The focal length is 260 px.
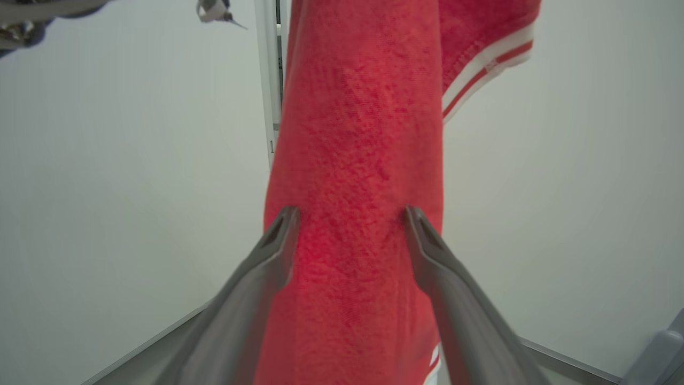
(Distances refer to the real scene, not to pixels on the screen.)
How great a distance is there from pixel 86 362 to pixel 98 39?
1.971 feet

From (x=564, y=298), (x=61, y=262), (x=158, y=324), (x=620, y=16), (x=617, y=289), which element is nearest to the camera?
(x=620, y=16)

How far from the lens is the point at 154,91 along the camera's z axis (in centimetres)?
47.8

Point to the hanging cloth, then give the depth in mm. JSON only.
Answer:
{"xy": [353, 177], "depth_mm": 114}

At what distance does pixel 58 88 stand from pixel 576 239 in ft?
3.054

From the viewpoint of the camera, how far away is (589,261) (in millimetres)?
501

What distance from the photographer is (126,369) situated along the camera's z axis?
1.918ft

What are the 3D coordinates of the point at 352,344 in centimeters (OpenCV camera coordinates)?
(0.5, 6.8, 11.6)

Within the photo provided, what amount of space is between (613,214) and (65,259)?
976 millimetres

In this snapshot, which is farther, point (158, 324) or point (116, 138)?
point (158, 324)

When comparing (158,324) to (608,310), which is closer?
(608,310)

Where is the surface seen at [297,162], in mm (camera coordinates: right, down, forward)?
(-19, -13, 116)

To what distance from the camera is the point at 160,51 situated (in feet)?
1.531

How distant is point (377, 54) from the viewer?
11.0 centimetres

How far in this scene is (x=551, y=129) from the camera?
1.566 feet

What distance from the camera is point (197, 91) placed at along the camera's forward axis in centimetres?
54.2

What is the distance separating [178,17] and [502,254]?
0.827 m

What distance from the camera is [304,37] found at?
111 mm
